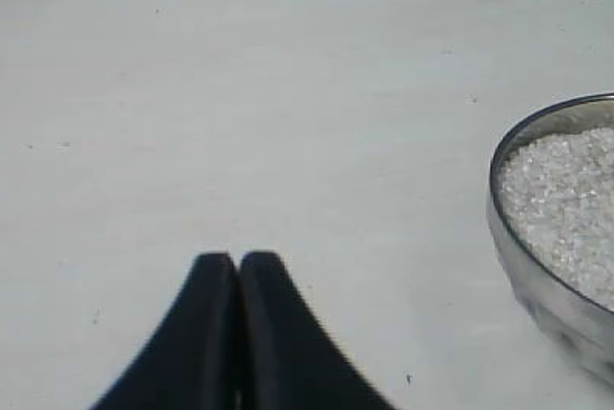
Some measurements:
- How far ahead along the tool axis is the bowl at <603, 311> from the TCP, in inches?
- 5.0 in
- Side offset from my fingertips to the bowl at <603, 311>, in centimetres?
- right 13.0 cm
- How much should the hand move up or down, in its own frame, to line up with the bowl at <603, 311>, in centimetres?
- down 9.0 cm
